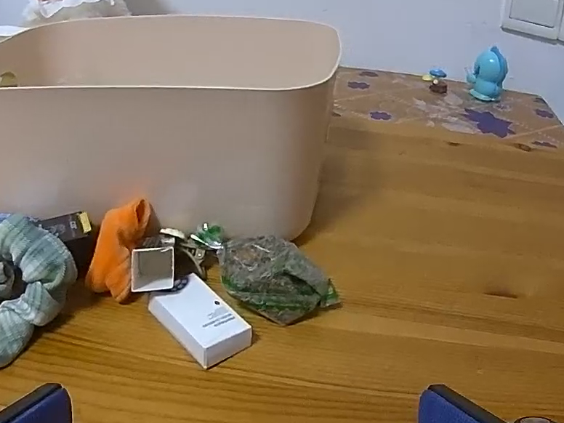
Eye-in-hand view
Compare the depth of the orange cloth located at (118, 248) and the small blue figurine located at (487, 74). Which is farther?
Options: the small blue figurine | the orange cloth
the small blue figurine
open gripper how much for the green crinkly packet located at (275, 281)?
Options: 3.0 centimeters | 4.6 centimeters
4.6 centimeters
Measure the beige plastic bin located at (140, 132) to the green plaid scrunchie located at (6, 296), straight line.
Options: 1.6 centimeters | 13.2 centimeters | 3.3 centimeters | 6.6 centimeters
13.2 centimeters
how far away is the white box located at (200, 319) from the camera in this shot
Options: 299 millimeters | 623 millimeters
299 millimeters
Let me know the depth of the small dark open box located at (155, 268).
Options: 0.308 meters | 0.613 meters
0.308 meters
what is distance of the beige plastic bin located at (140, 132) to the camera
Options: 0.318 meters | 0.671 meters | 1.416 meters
0.318 meters
